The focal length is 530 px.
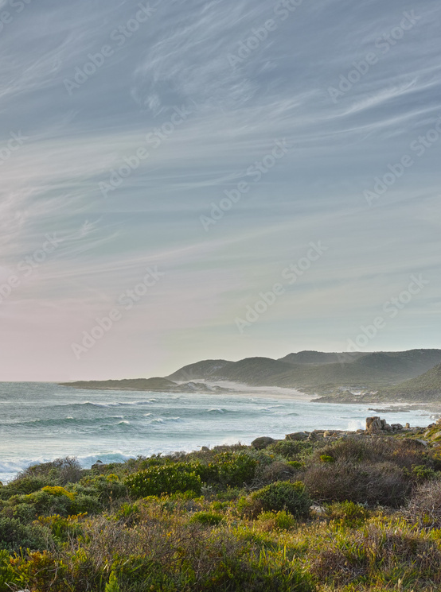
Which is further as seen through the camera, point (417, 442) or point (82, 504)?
point (417, 442)

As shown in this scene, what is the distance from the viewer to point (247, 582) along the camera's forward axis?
5150mm

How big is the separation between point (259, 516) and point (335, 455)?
6.42m

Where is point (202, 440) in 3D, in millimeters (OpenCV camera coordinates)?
(-1379, 11225, 40154)

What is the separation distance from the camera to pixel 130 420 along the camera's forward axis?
53.0 m

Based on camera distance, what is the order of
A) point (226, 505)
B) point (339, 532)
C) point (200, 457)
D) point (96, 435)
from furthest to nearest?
point (96, 435) > point (200, 457) > point (226, 505) > point (339, 532)

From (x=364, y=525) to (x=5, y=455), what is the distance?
89.0 ft

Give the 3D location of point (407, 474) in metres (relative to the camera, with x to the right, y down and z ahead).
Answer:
(4.72, 4.57, 13.25)

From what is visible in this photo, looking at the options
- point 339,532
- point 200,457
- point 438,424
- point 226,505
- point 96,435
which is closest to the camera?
point 339,532

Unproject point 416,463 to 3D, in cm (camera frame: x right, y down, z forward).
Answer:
(582, 503, 1555)

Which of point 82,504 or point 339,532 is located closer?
point 339,532

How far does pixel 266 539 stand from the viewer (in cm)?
743

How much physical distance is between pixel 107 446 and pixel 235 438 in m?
10.3

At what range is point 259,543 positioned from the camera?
275 inches

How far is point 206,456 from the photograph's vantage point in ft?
64.0

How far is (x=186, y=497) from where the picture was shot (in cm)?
1251

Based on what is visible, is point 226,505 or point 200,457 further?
point 200,457

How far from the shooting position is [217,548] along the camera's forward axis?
5475 mm

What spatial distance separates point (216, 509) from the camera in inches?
440

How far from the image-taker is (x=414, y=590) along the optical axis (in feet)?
19.7

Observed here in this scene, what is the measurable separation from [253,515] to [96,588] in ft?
20.8

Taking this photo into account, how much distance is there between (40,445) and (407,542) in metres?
32.6

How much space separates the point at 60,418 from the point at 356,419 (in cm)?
3172
